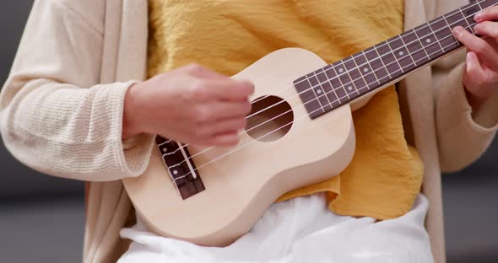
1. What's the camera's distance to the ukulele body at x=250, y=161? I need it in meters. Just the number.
0.907
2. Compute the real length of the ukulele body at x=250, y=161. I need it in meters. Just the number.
0.232
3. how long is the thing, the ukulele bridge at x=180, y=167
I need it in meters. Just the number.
0.069
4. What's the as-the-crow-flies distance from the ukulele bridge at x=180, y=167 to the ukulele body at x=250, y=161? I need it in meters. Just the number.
0.071
